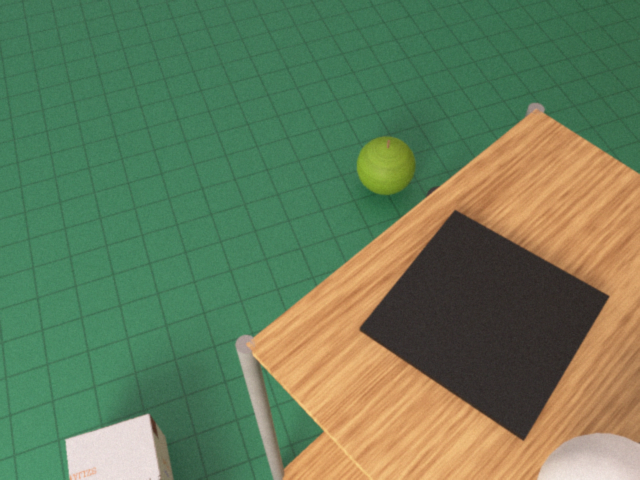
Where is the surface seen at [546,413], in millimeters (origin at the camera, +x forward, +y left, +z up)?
(318, -110, -85)

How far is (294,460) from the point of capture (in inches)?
22.22

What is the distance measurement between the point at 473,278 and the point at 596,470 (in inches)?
5.01

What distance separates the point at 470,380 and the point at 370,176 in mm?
396

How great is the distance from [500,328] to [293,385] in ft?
0.365

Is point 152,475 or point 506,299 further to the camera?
point 152,475

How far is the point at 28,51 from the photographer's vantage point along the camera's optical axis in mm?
873

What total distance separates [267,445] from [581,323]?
242 millimetres

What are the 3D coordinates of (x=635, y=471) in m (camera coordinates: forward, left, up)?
(0.248, -0.120, -0.088)

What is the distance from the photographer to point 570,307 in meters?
0.346

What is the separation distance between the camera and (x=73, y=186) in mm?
743

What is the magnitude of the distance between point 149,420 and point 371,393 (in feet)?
0.882

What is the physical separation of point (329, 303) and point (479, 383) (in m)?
0.088

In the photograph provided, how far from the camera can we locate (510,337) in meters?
0.337

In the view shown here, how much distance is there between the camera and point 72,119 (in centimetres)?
80.2

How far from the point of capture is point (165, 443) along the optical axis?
1.878 ft

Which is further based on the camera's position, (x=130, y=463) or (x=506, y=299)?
(x=130, y=463)

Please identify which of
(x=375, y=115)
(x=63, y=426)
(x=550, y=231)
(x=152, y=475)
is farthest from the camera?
(x=375, y=115)

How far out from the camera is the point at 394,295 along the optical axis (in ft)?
1.153

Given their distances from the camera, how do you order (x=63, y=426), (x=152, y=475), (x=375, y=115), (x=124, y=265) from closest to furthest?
(x=152, y=475), (x=63, y=426), (x=124, y=265), (x=375, y=115)

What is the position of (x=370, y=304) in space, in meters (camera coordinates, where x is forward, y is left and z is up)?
(0.353, -0.027, -0.035)

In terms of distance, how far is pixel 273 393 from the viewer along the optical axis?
604mm
